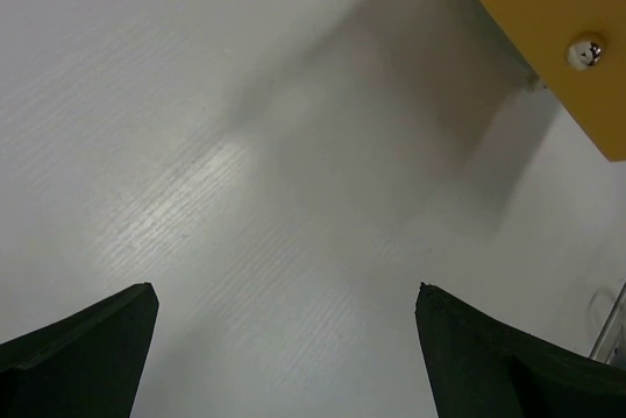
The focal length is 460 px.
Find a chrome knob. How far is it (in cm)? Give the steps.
Position in the image: (585, 51)
Edge pixels: (578, 41), (591, 67)
Span in the image = sqrt((591 - 578)^2 + (67 - 41)^2) = 29 px
Physical span: about 1.9 cm
Distance from the camera = focal length * physical span / span in the image = 460 * 1.9 / 29 = 30.1 cm
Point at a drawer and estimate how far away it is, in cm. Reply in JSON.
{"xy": [552, 1], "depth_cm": 28.7}
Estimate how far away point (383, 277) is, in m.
0.372
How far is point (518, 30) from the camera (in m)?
0.313
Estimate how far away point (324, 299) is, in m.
0.347
